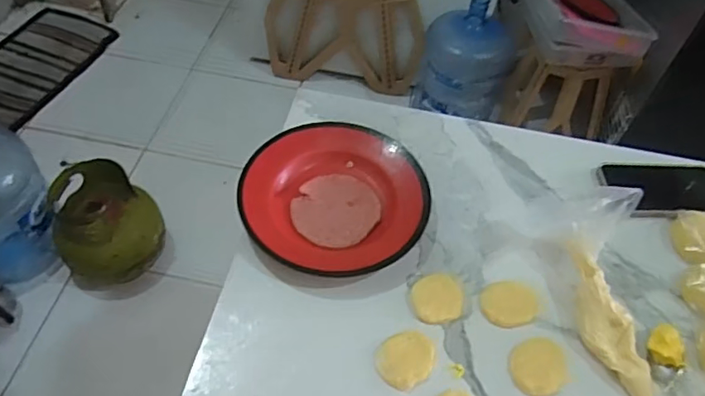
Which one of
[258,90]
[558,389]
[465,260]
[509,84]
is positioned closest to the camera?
[558,389]

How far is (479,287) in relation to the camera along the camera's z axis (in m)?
0.592

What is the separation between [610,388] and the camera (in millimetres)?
533

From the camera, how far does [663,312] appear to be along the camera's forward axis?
0.585 meters

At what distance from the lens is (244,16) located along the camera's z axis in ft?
6.238

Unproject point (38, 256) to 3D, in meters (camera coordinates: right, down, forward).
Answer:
(-0.808, 0.150, 1.418)

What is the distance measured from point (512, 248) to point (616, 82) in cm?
126.9

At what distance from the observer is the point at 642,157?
2.291 ft

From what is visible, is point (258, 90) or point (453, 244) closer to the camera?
point (453, 244)

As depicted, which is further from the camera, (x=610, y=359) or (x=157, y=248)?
(x=157, y=248)

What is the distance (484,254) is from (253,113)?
1.436 m

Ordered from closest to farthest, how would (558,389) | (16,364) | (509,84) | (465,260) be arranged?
(558,389) → (465,260) → (16,364) → (509,84)

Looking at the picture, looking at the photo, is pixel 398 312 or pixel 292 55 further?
pixel 292 55

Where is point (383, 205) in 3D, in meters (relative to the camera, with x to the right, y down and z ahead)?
(0.037, 0.009, 0.642)

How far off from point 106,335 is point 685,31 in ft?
5.569

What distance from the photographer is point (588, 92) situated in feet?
5.472

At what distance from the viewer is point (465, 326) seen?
564 millimetres

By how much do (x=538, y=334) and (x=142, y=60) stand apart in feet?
6.002

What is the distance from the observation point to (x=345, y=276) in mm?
590

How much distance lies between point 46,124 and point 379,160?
1.528 meters

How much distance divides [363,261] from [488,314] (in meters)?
0.142

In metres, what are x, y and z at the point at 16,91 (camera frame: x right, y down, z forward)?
(-1.172, -0.372, 1.903)

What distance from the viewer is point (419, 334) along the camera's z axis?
0.551 metres
